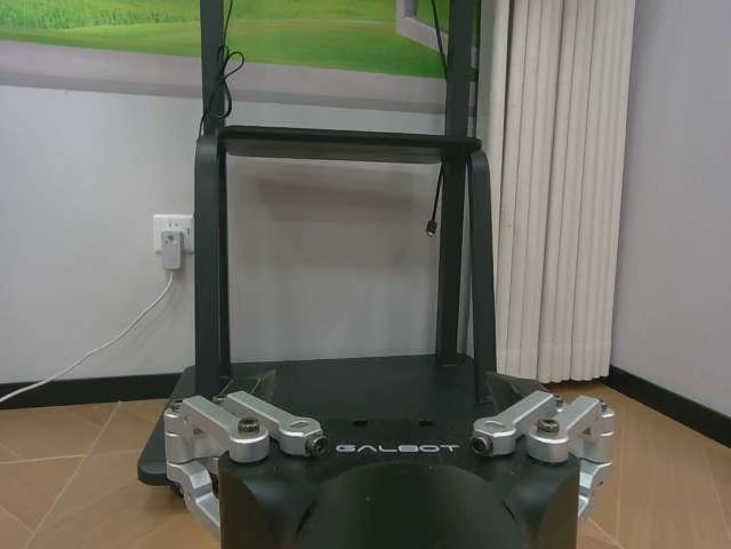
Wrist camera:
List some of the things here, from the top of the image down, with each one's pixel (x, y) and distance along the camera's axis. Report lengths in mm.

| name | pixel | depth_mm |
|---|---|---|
| green landscape picture | [361, 36] | 1048 |
| black cable | [224, 54] | 880 |
| beige curtain | [552, 114] | 1034 |
| black metal rack | [462, 156] | 914 |
| white wall socket | [161, 223] | 1007 |
| white power adapter | [171, 241] | 994 |

